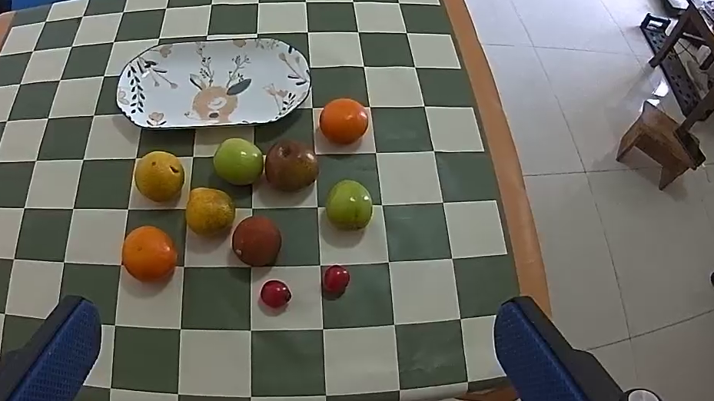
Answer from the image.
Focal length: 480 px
Input: Should I tell someone to clear more table space for the orange at <148, 253> than for the oval plate at <243, 81>?
[A] yes
[B] no
Output: [B] no
Input: If this image were displayed normally, would the oval plate at <243, 81> show up on the left or right half?
[A] right
[B] left
Output: [B] left
Input: Would rotating the camera to the right push the green apple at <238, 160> further from the centre of view?
[A] no
[B] yes
Output: [B] yes
